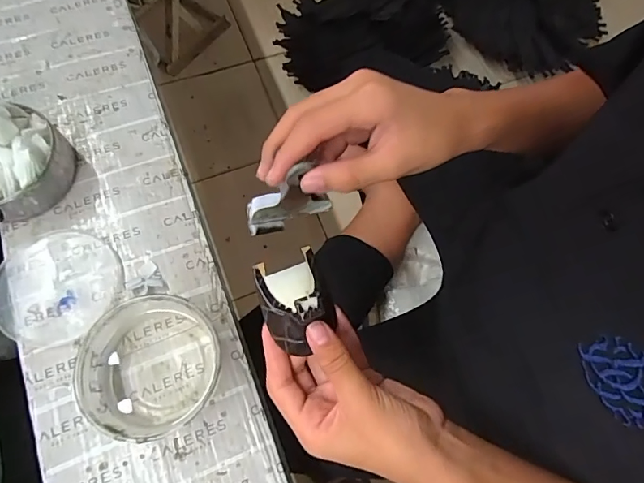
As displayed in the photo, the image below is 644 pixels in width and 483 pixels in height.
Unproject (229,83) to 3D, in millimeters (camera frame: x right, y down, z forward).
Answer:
(-330, -569, 1596)

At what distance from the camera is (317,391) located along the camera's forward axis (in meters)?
0.340

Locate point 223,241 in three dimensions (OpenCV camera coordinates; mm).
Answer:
(-295, -4, 1383)

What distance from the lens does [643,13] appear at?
7.041 feet

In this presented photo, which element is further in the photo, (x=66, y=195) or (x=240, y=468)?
(x=66, y=195)

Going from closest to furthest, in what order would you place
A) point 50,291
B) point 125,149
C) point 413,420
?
point 413,420
point 50,291
point 125,149

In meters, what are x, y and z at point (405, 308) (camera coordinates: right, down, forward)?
(0.120, 0.093, 0.648)

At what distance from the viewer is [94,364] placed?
42.4 cm

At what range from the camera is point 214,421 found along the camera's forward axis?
0.446m

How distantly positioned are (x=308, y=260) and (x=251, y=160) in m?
1.227

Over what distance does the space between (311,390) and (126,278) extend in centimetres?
25.3

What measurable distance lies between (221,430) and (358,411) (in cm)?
19.6

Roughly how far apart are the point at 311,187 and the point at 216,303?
0.240 metres

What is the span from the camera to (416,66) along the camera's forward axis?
1487 millimetres

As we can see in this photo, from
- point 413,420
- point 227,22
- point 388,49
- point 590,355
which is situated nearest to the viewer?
point 590,355

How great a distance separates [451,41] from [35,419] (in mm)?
1612

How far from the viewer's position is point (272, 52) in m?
1.683

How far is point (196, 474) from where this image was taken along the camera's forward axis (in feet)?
1.411

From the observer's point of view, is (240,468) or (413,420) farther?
(240,468)

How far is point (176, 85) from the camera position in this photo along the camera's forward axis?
1556 millimetres

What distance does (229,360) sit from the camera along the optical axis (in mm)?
464

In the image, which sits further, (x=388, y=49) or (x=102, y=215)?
(x=388, y=49)

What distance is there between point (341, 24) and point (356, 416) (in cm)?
143.0
